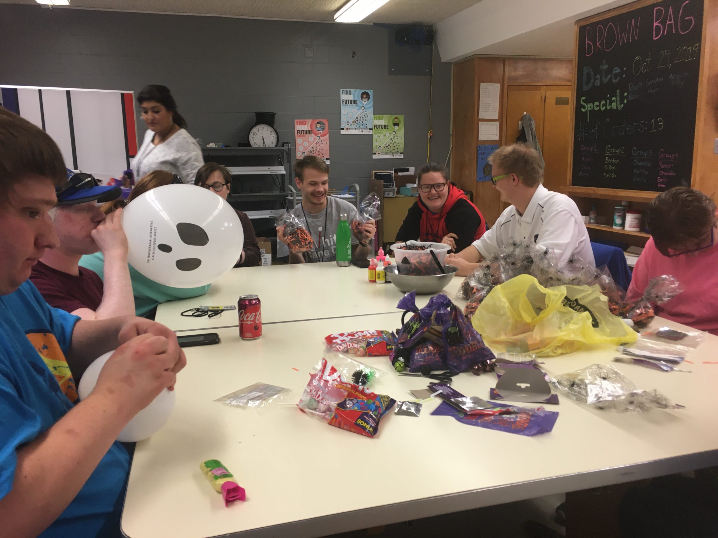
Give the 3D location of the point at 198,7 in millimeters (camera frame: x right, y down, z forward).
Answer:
(-1643, -2668, 5176)

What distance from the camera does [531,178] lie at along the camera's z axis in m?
2.55

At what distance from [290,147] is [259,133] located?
0.38 m

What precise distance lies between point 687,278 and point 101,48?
564 cm

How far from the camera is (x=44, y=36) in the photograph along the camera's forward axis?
200 inches

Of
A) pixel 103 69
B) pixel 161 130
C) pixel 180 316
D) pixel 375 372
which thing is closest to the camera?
pixel 375 372

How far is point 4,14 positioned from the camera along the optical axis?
4949mm

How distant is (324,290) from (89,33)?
15.4 feet

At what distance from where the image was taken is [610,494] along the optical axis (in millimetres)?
1255

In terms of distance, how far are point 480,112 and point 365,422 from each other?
5.48 meters

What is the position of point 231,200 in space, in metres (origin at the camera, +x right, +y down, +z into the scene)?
(-1.42, -0.76, 5.64)

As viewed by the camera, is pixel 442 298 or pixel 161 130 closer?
pixel 442 298

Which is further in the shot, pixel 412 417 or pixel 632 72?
pixel 632 72

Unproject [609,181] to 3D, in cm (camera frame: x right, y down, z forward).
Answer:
(199, -69, 403)

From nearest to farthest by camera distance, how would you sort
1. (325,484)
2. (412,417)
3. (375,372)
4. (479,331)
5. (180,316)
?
(325,484) < (412,417) < (375,372) < (479,331) < (180,316)

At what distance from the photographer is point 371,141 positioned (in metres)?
6.22

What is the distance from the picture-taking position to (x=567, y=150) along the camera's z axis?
5941 millimetres

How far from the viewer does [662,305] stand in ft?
6.05

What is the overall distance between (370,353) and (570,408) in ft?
1.78

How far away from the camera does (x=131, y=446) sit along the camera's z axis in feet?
3.50

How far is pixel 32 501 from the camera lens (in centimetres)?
64

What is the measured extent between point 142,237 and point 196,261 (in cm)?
19

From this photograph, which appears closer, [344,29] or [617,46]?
[617,46]
